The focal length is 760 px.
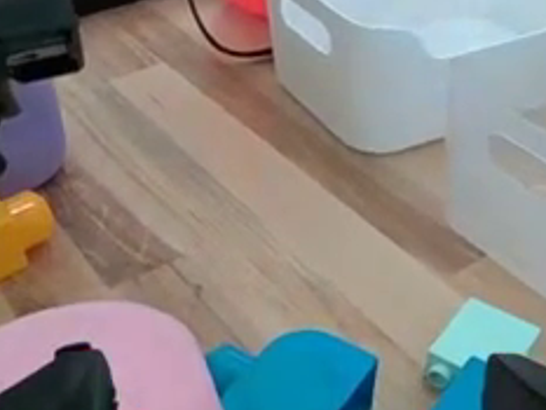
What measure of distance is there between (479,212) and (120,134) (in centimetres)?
21.8

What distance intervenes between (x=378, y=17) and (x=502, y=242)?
0.763ft

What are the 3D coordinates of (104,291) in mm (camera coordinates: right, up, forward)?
(-81, -41, 358)

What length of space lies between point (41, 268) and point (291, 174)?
148 millimetres

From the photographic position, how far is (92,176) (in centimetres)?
43.2

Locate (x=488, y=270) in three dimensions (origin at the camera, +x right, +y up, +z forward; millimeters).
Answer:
(102, -32, 369)

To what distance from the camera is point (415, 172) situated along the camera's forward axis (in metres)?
0.434

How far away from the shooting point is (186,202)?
0.412m

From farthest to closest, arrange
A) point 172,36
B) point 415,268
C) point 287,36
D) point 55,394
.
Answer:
point 172,36
point 287,36
point 415,268
point 55,394

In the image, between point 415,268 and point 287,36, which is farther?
point 287,36

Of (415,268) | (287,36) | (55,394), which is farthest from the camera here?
(287,36)

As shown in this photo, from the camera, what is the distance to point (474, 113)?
347 mm

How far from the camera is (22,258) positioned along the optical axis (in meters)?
0.365

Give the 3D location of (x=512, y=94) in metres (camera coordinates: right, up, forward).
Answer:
(0.138, 0.063, 0.458)

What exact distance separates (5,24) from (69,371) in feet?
0.648

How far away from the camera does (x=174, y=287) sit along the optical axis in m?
0.360

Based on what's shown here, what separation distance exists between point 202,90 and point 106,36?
0.377ft

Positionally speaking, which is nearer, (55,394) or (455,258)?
(55,394)

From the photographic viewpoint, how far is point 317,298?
0.355 meters

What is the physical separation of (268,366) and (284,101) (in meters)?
0.248

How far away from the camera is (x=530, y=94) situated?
1.530ft

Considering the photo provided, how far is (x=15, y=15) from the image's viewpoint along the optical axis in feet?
0.858
